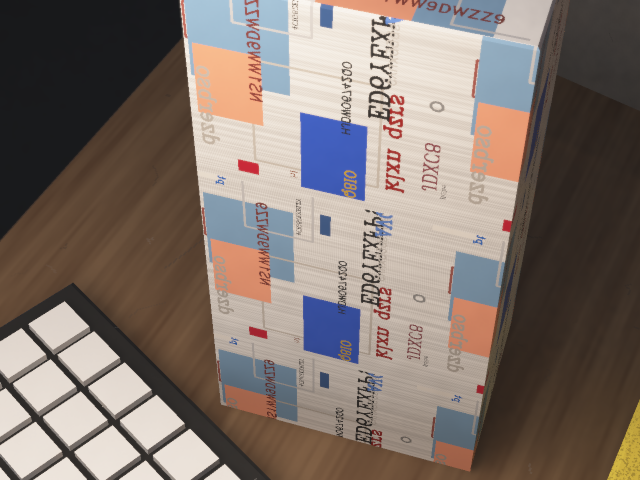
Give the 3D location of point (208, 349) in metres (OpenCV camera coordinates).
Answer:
(-0.042, 0.042, 0.480)

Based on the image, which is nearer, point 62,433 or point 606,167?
point 62,433

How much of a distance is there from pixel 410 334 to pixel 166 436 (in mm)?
97

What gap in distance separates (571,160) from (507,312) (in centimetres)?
13.0

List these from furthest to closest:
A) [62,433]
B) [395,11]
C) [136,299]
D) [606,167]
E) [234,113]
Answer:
[606,167] → [136,299] → [62,433] → [234,113] → [395,11]

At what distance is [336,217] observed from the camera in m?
0.368

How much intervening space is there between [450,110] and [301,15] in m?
0.045

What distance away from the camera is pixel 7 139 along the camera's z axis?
1.602 m

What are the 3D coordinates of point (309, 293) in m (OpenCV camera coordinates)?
(-0.003, 0.017, 0.398)

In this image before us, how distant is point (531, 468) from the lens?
17.52 inches

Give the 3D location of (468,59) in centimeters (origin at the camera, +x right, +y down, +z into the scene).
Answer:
(3.7, -4.4, 31.1)

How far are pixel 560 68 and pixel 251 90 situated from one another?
0.276 m

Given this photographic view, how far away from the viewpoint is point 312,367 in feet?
1.401

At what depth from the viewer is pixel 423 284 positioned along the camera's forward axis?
0.378 meters

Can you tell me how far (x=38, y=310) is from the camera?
47.5 centimetres

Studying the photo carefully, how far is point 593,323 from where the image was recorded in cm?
48.8

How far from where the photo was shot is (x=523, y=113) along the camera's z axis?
31.8 centimetres

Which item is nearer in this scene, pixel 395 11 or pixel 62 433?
pixel 395 11

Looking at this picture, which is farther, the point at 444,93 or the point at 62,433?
the point at 62,433

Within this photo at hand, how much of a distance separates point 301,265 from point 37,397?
119 mm

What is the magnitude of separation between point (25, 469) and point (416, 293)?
148 mm

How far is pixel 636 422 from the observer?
0.416m

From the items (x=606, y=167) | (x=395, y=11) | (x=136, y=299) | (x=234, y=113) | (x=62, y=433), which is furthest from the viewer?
(x=606, y=167)
